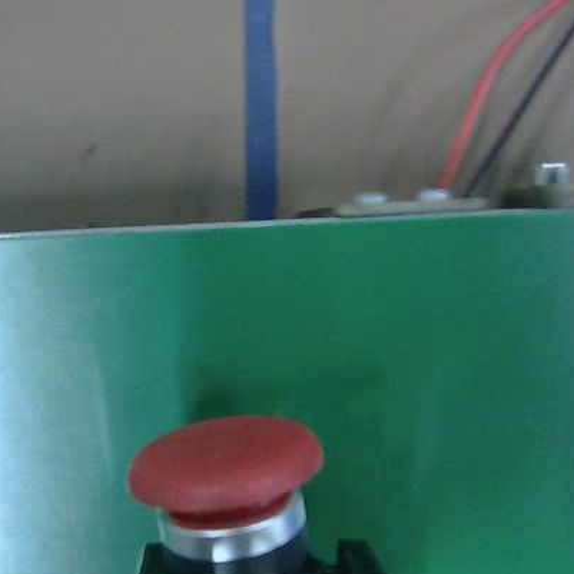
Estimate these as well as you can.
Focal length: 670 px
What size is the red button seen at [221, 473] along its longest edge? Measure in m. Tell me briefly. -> Looks like 0.040 meters.
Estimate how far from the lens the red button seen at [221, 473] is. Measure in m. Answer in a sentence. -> I'd say 0.133 meters.
